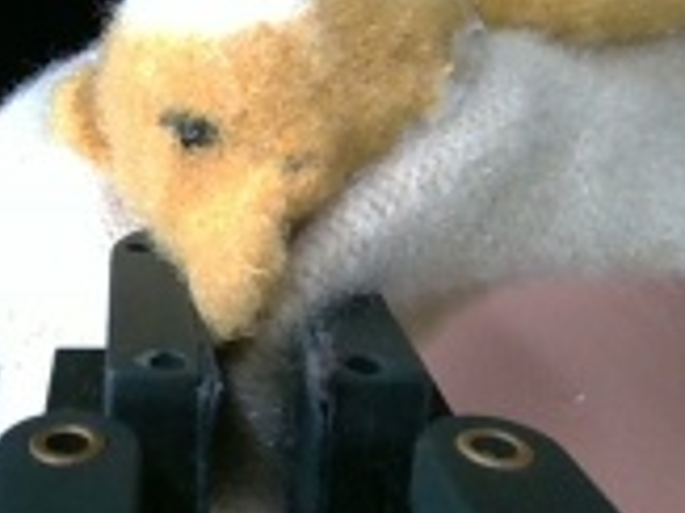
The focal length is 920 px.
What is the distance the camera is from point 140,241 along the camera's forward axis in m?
0.10

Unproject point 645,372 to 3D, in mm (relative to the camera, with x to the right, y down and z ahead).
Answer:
(72, 28, 249)

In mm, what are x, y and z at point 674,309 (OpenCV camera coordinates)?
(79, 13, 250)

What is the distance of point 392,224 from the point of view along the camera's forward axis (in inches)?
3.59

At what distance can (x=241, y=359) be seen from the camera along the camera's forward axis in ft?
0.29

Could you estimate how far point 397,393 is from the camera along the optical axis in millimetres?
77

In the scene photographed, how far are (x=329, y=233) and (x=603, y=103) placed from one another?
32 millimetres

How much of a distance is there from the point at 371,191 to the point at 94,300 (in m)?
0.05

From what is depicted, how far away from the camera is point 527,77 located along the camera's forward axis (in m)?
0.10

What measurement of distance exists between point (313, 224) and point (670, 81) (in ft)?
0.14

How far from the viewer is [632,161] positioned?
100mm

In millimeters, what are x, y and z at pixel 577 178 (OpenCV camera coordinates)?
(23, -8, 99)

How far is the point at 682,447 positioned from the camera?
238 mm

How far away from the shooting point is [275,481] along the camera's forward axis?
3.64 inches

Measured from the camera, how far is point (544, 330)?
0.27 m

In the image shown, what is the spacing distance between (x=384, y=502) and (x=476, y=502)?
0.02 meters
